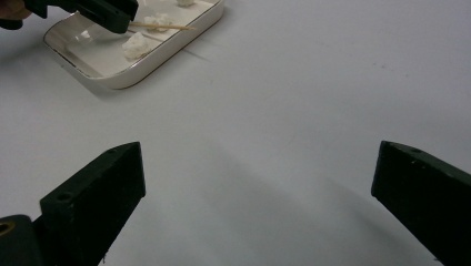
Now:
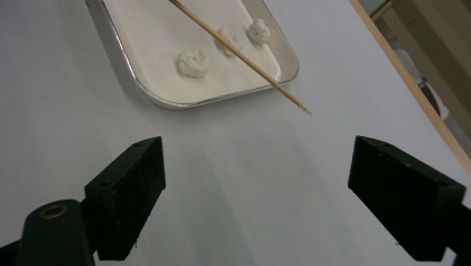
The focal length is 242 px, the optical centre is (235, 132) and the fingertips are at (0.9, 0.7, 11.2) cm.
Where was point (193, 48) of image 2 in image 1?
[130, 38]
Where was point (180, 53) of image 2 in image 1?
[122, 47]
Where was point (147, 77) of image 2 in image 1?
[98, 70]
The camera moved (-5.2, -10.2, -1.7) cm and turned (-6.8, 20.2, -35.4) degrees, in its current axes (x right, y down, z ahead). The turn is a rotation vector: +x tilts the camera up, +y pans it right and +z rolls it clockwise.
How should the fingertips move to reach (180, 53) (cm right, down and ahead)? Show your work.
In image 1: (122, 47)
Lens distortion: small
With the camera's turn undone = (122, 47) rotated by (6.8, -20.2, 35.4) degrees = (97, -106)
Parallax in y = -106 − 53 = -159 px
Pixels from centre = -106 − 132 = -238 px
Depth = (focal length × move down − pixels from centre × move ahead) ÷ parallax = (242 × (-10.2) − (-238) × (-1.7)) ÷ (-159) = (-2468.4 − 404.6) ÷ (-159) = -2873 ÷ (-159) = 18.1 cm
Right of the camera = (x − centre x) × depth ÷ focal length = (180 − 235) × 18.1 ÷ 242 = -4.1 cm
Down from the camera = (y − centre y) × depth ÷ focal length = (53 − 132) × 18.1 ÷ 242 = -5.9 cm
From the fingertips = (right, down, depth) − fingertips = (-4.1, -5.9, 18.1) − (0.9, 0.7, 11.2) = (-5.0, -6.6, 6.9) cm
Is that point where the fingertips would close? no
